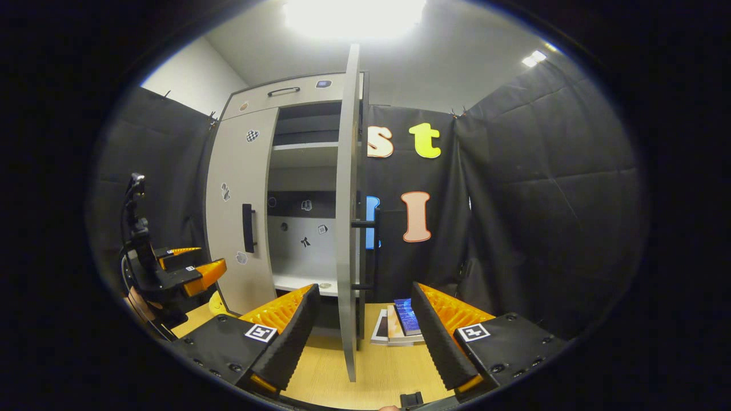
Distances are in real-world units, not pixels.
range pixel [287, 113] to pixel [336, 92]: 7.1 centimeters
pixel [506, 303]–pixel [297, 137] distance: 52.2 centimeters
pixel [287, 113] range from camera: 19.2 centimeters
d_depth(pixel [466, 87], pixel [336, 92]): 33.3 centimeters
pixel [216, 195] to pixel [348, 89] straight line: 20.9 centimeters
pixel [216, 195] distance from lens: 17.1 centimeters
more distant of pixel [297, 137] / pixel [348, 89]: pixel [297, 137]
